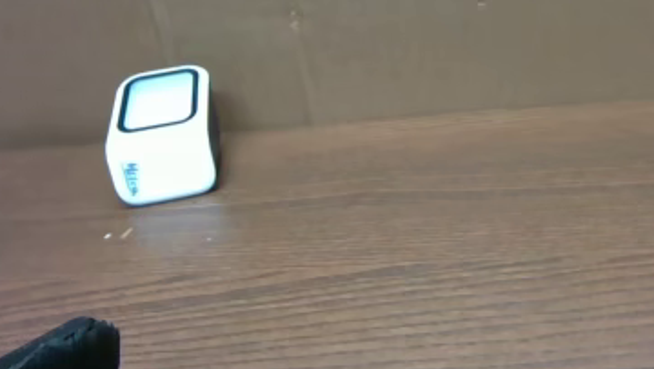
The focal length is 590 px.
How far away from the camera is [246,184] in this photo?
558 mm

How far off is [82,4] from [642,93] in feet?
1.95

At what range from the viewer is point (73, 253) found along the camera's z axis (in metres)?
0.51

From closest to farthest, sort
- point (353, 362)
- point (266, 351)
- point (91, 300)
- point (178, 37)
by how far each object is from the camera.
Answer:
1. point (353, 362)
2. point (266, 351)
3. point (91, 300)
4. point (178, 37)

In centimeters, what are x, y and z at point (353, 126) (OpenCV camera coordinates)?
(3.0, -6.3, 63.3)

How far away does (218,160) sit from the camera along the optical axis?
0.60 m

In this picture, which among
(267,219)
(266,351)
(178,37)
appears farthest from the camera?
(178,37)

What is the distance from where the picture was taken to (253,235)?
0.48 meters

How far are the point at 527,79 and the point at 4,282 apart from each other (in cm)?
49.6

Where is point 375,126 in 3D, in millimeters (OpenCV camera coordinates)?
(53, -62, 623)

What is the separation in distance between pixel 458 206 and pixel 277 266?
147mm

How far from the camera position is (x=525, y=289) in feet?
1.20

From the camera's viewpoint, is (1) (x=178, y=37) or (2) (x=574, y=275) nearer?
(2) (x=574, y=275)

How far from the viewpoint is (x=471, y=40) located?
1.887 ft

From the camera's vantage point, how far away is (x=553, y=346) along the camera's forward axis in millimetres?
322

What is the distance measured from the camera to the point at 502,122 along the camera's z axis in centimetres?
57.8

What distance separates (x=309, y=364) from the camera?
351 millimetres

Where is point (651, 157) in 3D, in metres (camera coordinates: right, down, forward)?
(0.274, -0.022, 0.468)

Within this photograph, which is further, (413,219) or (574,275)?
(413,219)

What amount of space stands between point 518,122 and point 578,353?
0.30 m

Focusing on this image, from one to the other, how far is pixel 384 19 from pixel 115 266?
1.089 ft

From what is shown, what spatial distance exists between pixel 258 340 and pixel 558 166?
0.28 meters
